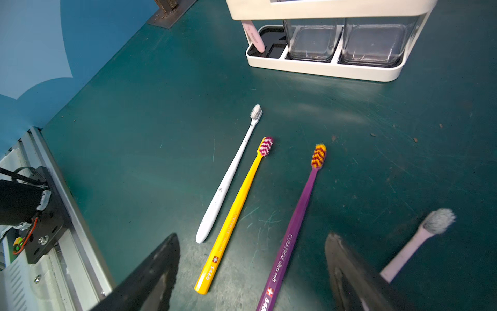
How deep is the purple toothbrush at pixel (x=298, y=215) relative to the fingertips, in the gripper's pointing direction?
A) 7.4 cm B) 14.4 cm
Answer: A) 7.4 cm
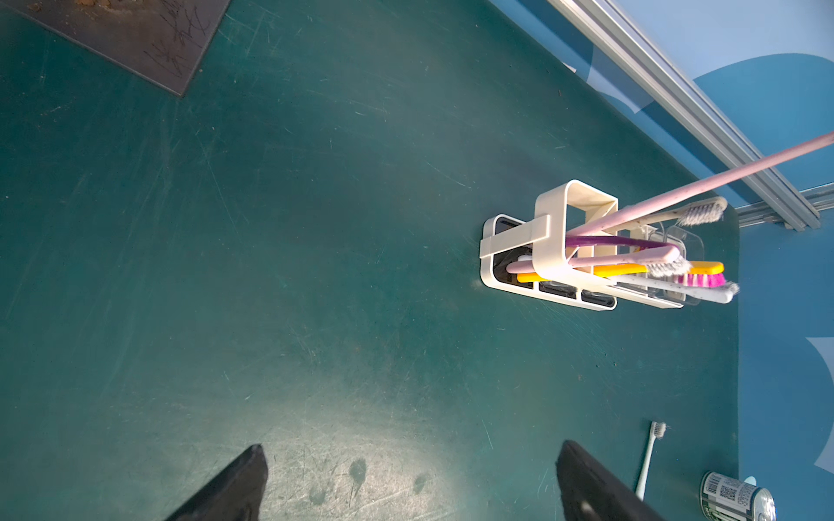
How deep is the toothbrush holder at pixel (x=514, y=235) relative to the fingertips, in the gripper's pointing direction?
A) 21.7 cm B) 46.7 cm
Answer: A) 21.7 cm
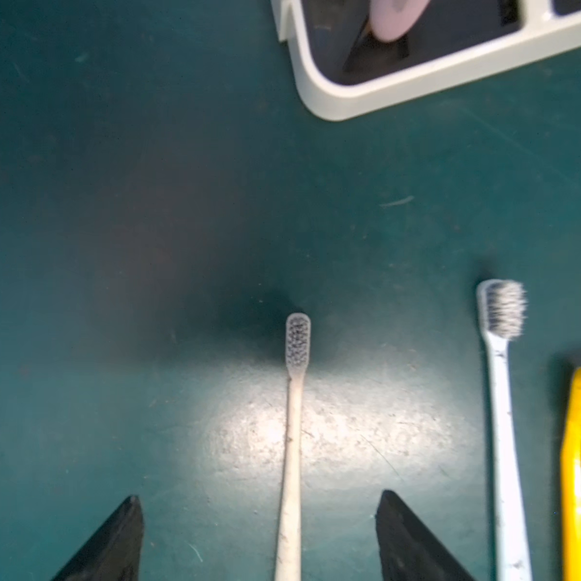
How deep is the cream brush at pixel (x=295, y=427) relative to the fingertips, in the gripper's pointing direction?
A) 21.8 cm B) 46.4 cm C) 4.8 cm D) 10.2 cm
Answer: C) 4.8 cm
